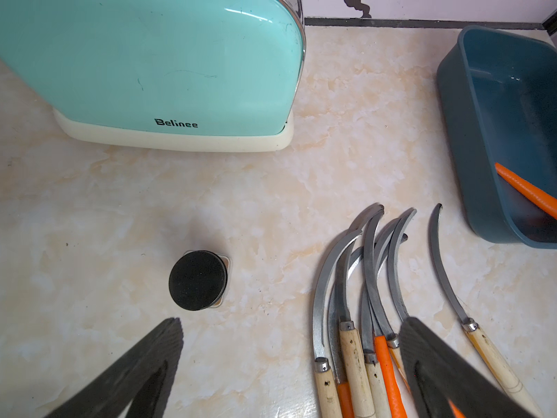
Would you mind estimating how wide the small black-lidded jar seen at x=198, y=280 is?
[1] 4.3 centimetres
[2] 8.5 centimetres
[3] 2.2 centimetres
1

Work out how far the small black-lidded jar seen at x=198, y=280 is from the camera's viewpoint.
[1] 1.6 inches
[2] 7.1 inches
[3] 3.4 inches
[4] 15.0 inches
2

